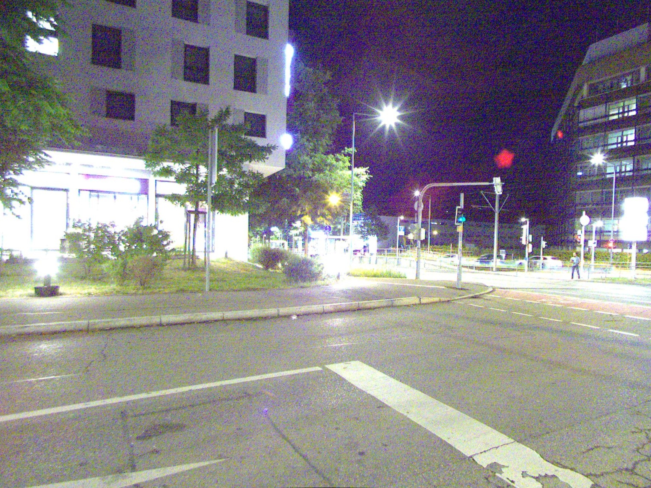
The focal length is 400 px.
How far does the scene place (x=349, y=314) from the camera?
8.11 metres

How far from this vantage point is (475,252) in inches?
2781

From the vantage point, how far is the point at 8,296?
292 inches

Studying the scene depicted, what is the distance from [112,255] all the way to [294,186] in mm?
19152

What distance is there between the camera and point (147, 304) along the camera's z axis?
755 centimetres

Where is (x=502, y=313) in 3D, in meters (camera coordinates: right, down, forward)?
(3.90, 1.47, 8.77)

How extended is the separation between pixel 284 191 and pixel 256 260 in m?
18.0

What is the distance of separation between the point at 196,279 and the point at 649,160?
60747mm

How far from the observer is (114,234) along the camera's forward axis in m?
11.4

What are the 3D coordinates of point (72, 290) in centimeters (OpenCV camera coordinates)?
(-534, 94, 853)

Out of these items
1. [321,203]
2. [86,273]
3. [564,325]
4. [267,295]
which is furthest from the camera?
[321,203]

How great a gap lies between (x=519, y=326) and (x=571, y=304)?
436cm

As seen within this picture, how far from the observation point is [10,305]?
684cm

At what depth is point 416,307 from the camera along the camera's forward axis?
372 inches

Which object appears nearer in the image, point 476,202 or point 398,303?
point 398,303

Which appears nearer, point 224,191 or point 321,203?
point 224,191

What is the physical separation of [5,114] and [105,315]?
161 inches

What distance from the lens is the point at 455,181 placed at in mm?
23240

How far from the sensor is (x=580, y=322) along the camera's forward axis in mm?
7924

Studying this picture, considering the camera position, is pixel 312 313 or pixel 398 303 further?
pixel 398 303

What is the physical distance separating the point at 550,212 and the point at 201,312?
86.5 m

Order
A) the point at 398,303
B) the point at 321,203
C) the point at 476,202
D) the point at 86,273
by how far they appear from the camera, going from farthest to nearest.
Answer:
the point at 476,202 > the point at 321,203 > the point at 86,273 > the point at 398,303

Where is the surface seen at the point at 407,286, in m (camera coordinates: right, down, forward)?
(2.65, 1.32, 12.80)
